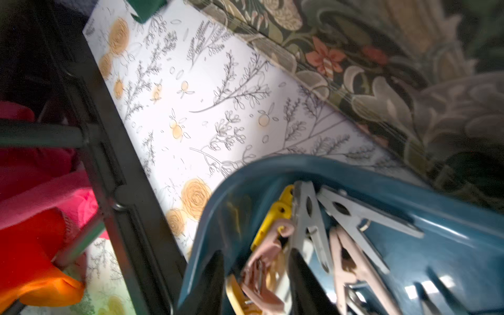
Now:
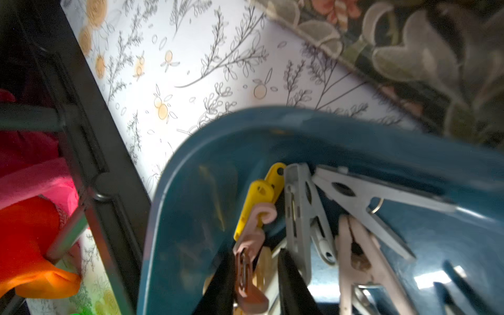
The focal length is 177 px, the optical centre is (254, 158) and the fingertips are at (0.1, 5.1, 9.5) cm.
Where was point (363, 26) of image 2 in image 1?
[344, 79]
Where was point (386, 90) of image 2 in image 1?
[361, 127]
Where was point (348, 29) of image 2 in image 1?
[333, 79]
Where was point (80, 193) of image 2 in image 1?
[101, 203]
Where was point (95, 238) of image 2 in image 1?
[113, 244]
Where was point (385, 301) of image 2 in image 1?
[373, 299]
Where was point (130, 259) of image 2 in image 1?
[145, 264]
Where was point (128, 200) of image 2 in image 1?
[142, 209]
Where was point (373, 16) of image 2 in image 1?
[351, 73]
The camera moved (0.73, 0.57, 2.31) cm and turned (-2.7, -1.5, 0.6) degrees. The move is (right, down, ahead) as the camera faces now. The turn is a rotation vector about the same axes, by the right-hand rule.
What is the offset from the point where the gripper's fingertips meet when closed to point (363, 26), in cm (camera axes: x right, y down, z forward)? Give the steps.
In image 1: (344, 79)
Lens distortion: small
Without the rotation = (344, 79) rotated by (2.7, 1.5, -0.6) degrees = (351, 67)
Shift in y = 67 - 26 = 41 px
Pixels from centre = 67 - 158 = -91 px
Depth = (focal length * move down - pixels from centre * move ahead) / shift = (177 * 0.57 - (-91) * 2.31) / 41 = (100.89 - (-210.21)) / 41 = 311.1 / 41 = 7.6 cm
Right of the camera ~ 4.7 cm
Down from the camera ~ -5.3 cm
From the fingertips = (right, down, depth) - fingertips = (4.7, -5.3, 7.6) - (0.1, 5.1, 9.5) = (4.6, -10.4, -1.9) cm
Would closing now pinch that exact spot? no
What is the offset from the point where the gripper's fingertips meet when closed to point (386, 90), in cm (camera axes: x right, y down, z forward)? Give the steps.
In image 1: (361, 127)
Lens distortion: small, but non-square pixels can throw off triangulation
Depth by eye ~ 8.1 cm
Right of the camera ~ 6.0 cm
Down from the camera ~ -2.9 cm
From the fingertips = (right, down, depth) - fingertips = (6.0, -2.9, 8.1) - (0.1, 5.1, 9.5) = (5.9, -8.0, -1.4) cm
Would closing now pinch that exact spot? no
